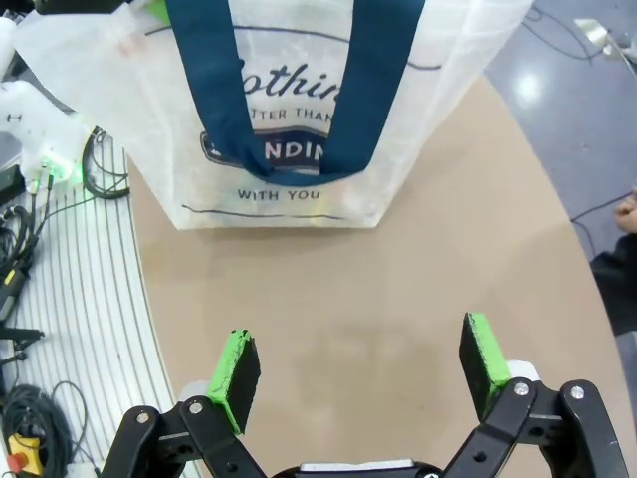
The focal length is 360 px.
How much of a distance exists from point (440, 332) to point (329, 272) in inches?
5.85

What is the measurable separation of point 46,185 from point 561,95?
2.300 meters

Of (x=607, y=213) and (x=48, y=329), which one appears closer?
(x=48, y=329)

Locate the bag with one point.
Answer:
(289, 110)

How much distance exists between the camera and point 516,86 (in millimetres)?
1616

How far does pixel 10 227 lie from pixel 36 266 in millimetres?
134

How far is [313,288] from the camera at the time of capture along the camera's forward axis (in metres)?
0.418

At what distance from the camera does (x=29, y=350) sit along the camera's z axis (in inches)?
19.55

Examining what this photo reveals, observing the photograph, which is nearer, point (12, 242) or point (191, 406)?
point (191, 406)

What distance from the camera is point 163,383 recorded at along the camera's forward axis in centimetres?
47.7

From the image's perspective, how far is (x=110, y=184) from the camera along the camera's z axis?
0.580 metres

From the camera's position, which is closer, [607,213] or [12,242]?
[12,242]

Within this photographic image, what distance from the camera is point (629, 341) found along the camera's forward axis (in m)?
1.151

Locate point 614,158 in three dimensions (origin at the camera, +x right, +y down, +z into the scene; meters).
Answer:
(1.590, -0.472, 1.487)

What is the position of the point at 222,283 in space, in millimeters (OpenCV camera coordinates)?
(-123, 46, 422)

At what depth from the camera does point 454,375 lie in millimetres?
383

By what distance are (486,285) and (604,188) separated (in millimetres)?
1627

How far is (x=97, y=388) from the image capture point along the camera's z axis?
1.555 ft
